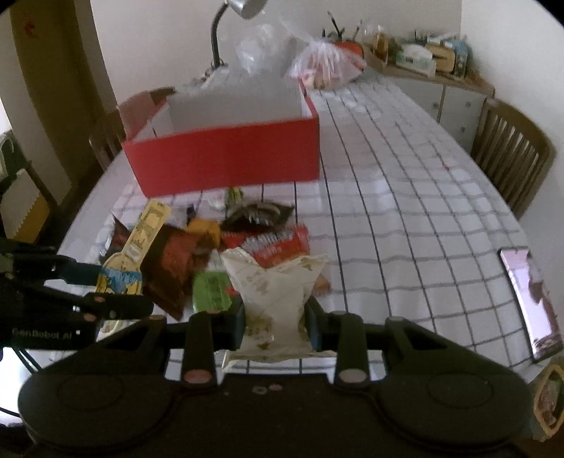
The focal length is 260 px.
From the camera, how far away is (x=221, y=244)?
0.972 ft

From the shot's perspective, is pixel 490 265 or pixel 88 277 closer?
pixel 88 277

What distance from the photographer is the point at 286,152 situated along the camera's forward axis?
0.34m

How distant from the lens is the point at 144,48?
90.1cm

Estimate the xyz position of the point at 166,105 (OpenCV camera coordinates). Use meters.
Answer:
(-0.221, -0.270, 0.445)

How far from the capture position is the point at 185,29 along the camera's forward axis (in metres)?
0.87

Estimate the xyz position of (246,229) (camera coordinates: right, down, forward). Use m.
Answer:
(-0.034, -0.012, 0.301)

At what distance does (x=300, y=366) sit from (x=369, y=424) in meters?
0.19

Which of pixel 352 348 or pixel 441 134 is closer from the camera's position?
pixel 352 348

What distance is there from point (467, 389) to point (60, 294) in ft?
0.54

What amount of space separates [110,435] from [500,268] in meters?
0.39

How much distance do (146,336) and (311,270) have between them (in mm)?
90

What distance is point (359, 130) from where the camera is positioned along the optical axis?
0.48 metres

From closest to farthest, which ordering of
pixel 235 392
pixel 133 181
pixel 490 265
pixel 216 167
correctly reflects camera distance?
1. pixel 235 392
2. pixel 490 265
3. pixel 216 167
4. pixel 133 181

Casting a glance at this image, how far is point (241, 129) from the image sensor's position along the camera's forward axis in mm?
307

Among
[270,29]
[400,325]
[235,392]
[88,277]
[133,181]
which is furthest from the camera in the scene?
[270,29]

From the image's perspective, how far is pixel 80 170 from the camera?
6.292 ft

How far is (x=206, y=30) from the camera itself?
2.895ft

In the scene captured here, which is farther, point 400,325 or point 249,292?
point 249,292

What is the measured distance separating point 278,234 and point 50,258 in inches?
9.00

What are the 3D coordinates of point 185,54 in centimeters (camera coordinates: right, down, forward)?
(-42.8, -87.6, 96.0)

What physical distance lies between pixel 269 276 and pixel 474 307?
0.821ft

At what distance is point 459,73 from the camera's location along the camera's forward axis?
2.682 ft
